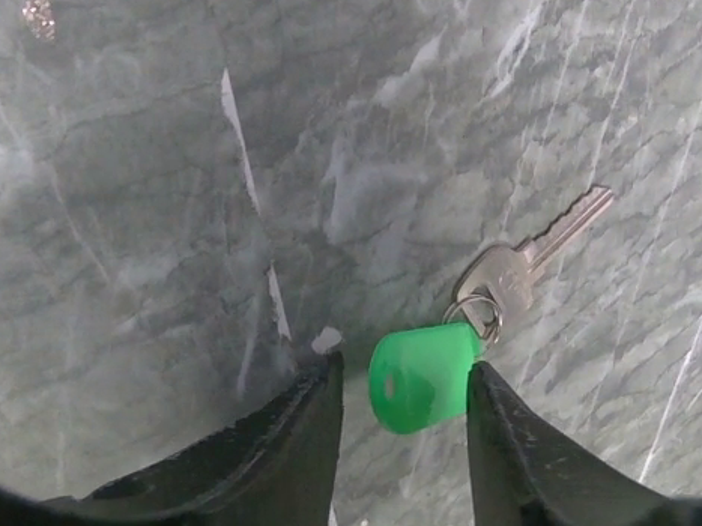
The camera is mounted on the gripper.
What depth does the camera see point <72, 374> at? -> 5.1 inches
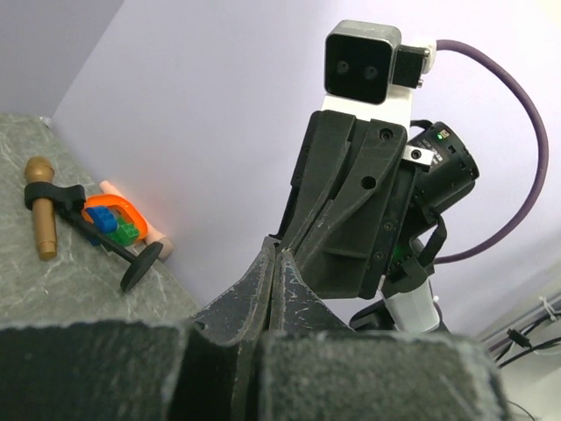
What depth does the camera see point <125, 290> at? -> 29.0 inches
